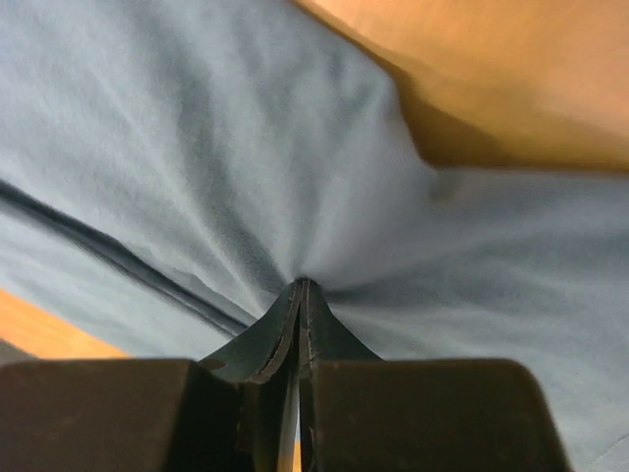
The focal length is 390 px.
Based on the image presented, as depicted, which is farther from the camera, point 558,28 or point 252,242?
point 252,242

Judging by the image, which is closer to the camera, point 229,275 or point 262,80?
point 262,80

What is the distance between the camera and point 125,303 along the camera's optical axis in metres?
0.204

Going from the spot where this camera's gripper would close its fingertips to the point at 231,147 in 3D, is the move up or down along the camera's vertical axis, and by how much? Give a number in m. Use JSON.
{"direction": "up", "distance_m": 0.048}

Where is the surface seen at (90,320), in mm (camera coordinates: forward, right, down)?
(234, -137, 49)

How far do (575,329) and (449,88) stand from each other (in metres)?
0.085

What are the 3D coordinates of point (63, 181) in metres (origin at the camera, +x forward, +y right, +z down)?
(0.155, -0.102, -0.023)

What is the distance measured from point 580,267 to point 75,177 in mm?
176

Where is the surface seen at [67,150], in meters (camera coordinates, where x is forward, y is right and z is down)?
(0.144, -0.093, -0.033)

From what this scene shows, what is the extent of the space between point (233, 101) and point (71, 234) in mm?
125

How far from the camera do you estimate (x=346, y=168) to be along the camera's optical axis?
0.354ft

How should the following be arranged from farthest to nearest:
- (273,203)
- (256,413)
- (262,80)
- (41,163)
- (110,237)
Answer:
1. (110,237)
2. (41,163)
3. (273,203)
4. (262,80)
5. (256,413)

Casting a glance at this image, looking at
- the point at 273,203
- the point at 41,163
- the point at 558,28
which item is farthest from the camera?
the point at 41,163

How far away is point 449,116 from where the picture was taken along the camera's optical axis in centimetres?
9.4

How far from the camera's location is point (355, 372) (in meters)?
0.033

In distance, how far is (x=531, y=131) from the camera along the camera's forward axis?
0.090 metres

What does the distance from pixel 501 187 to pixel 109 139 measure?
12.7 cm

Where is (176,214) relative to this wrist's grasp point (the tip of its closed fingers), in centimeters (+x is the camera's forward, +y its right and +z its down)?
(0.2, -4.9, -2.9)

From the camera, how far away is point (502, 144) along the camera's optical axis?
9.4cm

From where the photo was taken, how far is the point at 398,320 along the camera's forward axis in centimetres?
14.5

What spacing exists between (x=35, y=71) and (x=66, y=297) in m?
0.148

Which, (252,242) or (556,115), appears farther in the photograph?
(252,242)

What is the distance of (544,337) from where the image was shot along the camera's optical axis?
0.125m

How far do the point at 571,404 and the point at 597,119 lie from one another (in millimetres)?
109

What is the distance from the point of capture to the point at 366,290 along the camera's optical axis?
140 millimetres

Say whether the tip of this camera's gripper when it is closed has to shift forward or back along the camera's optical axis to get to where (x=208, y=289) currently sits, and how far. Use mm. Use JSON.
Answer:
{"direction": "forward", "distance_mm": 24}

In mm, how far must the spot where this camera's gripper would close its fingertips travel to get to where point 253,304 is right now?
27
